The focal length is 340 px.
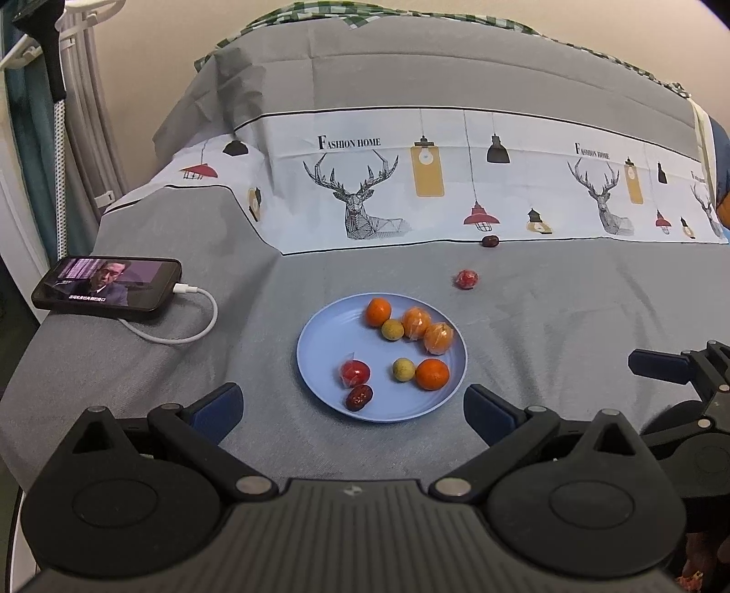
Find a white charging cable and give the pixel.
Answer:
(179,341)

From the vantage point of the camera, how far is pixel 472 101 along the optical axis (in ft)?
1.99

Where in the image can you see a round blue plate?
(315, 361)

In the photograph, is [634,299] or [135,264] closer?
[135,264]

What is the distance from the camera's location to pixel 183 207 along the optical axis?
0.40 m

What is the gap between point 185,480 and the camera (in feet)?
0.18

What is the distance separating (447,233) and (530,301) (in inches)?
8.63

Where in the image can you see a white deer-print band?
(365, 192)

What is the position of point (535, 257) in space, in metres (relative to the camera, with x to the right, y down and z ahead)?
(0.332, -0.088, 0.564)

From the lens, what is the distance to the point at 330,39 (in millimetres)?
541

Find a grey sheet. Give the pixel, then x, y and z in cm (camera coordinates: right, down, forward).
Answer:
(570, 319), at (32.4, 2.3, 43.8)

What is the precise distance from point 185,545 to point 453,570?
0.04 meters

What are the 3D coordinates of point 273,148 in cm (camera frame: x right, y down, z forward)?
(-16.4, -30.9, 60.5)

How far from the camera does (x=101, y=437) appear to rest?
0.07 m

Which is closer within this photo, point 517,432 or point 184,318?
point 517,432

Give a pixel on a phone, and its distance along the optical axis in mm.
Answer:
(107, 288), 248 mm

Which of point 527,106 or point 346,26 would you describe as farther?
point 527,106

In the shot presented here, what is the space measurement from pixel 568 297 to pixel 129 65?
1.18m

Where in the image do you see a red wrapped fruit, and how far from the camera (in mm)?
(354, 373), 362 mm

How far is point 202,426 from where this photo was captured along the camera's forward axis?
0.10 meters

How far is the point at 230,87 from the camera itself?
1.905ft

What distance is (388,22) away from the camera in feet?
1.75

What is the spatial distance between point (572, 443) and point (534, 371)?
33.6cm
